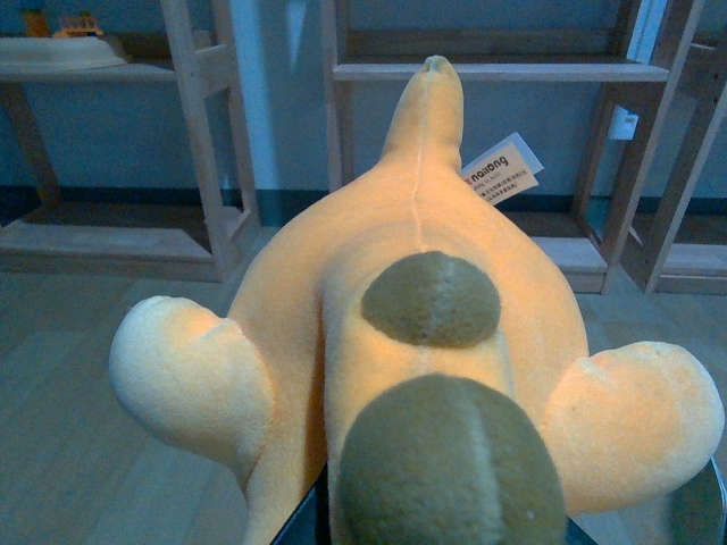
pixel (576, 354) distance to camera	5.0 in
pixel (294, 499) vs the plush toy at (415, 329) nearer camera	the plush toy at (415, 329)
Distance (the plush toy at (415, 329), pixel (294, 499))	2.7 in
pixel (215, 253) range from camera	42.9 in
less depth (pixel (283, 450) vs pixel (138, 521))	pixel (283, 450)
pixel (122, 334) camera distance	5.0 in
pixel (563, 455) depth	4.4 in
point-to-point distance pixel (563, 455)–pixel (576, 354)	1.1 in
